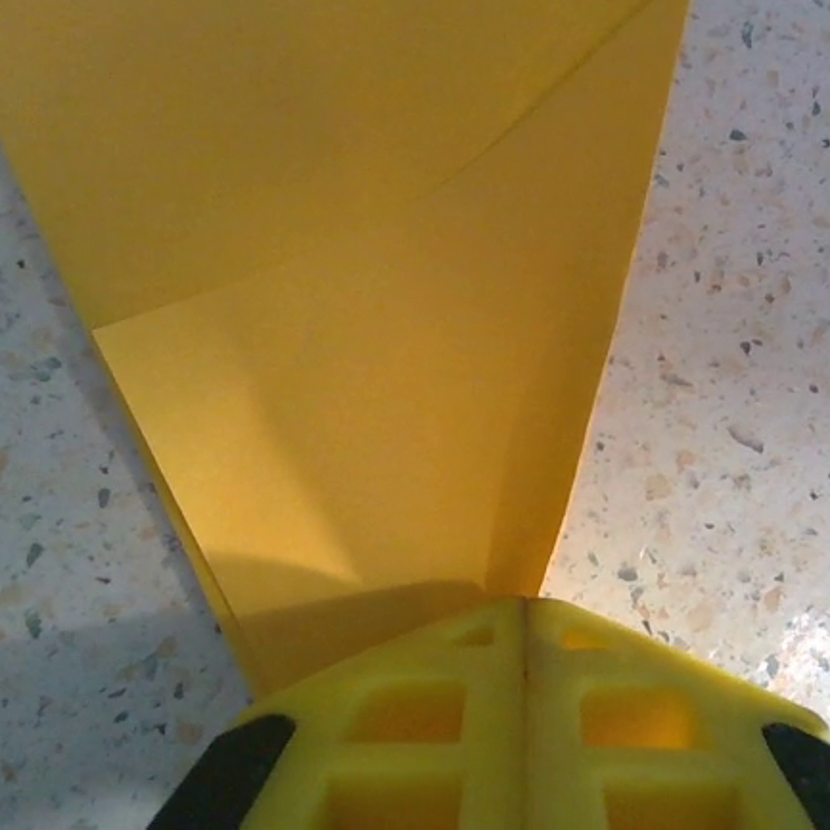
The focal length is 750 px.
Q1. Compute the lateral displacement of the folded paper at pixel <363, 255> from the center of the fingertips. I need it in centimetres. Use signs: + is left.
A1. +2.4

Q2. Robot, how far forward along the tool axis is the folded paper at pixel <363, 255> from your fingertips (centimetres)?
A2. 3.7

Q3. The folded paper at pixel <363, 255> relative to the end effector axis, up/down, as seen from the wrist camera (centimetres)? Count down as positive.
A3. -3.8

